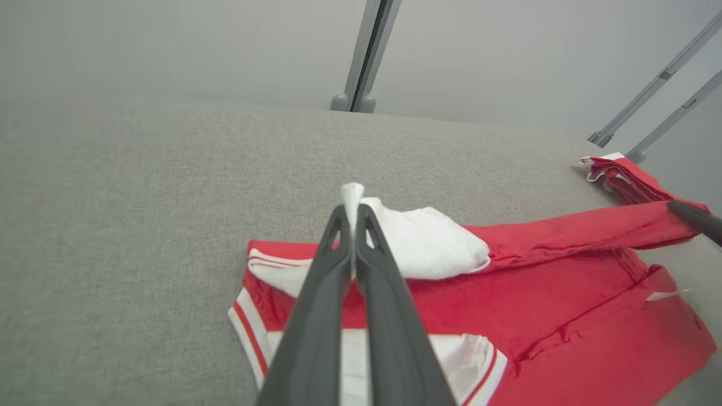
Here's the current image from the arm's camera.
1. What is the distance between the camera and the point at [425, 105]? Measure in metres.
0.782 m
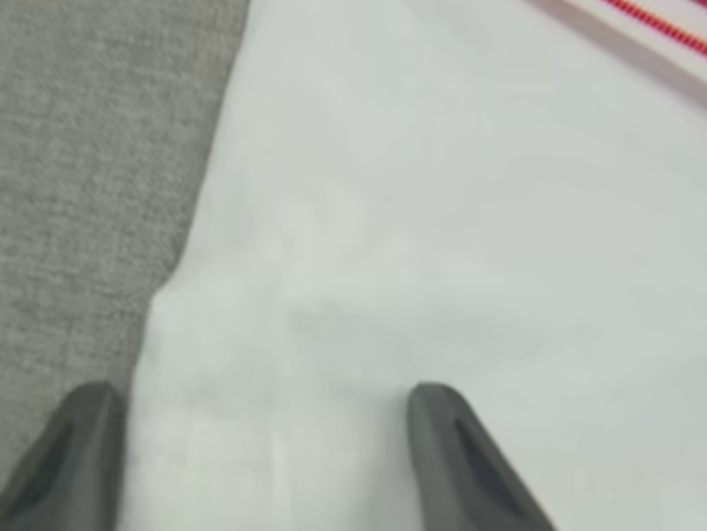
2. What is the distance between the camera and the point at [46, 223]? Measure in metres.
0.109 m
